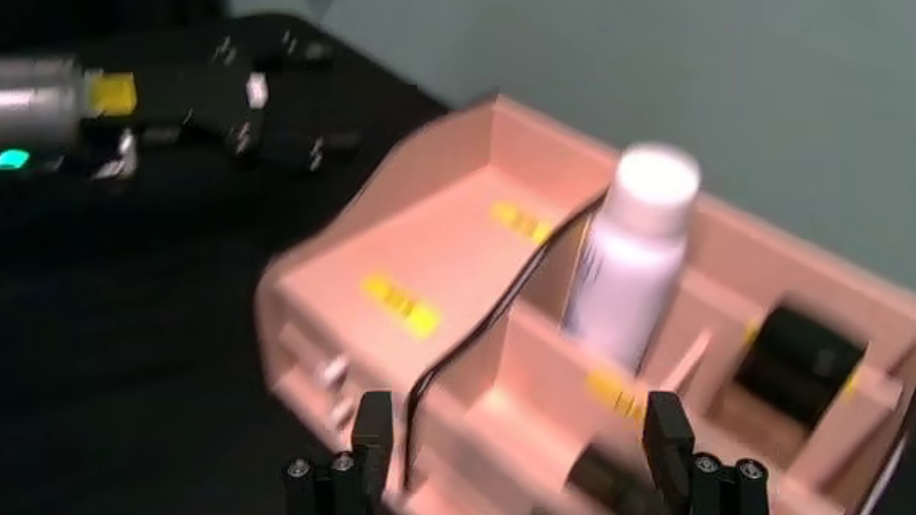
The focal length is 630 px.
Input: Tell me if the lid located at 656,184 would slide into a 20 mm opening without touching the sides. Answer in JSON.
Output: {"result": false}
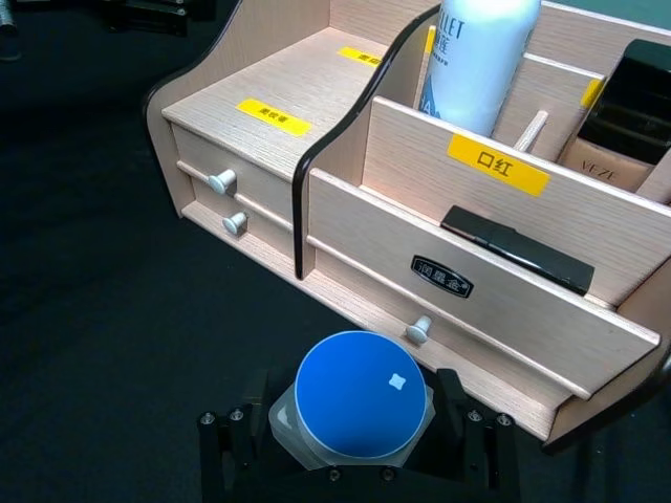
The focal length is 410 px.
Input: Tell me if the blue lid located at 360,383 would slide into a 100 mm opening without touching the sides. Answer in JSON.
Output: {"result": true}
